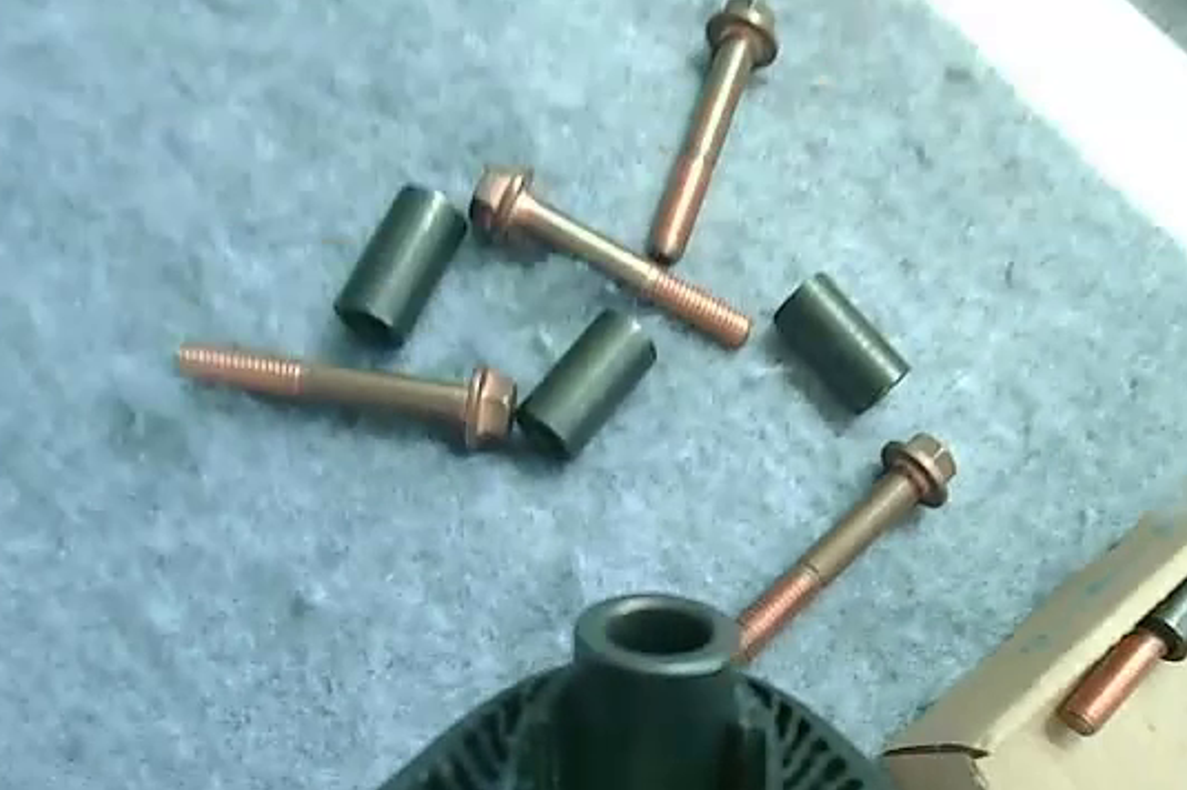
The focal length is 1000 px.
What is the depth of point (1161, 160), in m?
0.305
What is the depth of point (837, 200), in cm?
27.8
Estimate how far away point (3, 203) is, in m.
0.230
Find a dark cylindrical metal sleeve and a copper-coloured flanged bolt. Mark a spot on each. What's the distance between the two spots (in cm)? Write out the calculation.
Dark cylindrical metal sleeve: at (413, 245), depth ≈ 23.3 cm
Copper-coloured flanged bolt: at (506, 209), depth ≈ 24.0 cm
Gap across the image ≈ 2.3 cm
Depth gap = 24.0 - 23.3 = 0.7 cm
Total distance = sqrt(gap across the image^2 + depth gap^2) = sqrt(2.3^2 + 0.7^2) = 2.4 cm
